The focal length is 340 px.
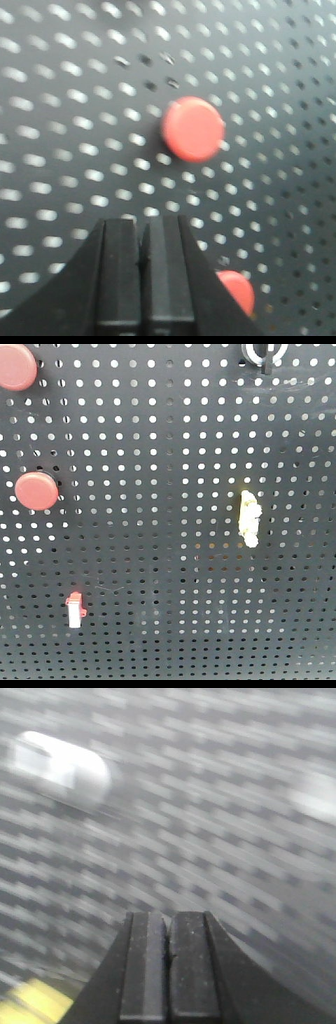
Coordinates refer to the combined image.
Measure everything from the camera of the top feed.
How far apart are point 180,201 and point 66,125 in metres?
0.09

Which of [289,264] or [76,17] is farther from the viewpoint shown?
[289,264]

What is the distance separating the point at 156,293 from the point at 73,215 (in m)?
0.13

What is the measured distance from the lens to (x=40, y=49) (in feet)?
0.61

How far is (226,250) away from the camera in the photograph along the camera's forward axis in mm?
253

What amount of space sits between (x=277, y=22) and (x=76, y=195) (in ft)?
0.64

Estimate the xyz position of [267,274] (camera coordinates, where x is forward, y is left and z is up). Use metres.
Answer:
(0.273, -0.075, -0.080)

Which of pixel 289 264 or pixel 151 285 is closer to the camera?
pixel 151 285

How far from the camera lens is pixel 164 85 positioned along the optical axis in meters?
0.22

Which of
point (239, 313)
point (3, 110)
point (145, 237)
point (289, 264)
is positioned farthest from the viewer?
point (289, 264)

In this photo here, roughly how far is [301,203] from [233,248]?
0.07m

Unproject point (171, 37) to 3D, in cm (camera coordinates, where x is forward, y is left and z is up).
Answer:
(22.3, -0.2, 8.5)

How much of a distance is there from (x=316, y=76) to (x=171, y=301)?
0.26 m

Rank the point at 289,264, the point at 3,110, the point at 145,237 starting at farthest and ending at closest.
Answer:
1. the point at 289,264
2. the point at 3,110
3. the point at 145,237

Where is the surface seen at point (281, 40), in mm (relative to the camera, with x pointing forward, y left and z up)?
(267, -85, 97)

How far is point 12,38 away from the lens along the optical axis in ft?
0.59

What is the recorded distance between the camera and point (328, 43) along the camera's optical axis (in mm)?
290

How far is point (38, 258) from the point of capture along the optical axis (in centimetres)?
19.2

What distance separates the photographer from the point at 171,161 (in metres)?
0.23

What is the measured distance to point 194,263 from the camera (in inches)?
3.42

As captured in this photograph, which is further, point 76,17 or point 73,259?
point 76,17

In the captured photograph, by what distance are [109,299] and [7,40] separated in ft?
0.52

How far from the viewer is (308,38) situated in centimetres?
28.0
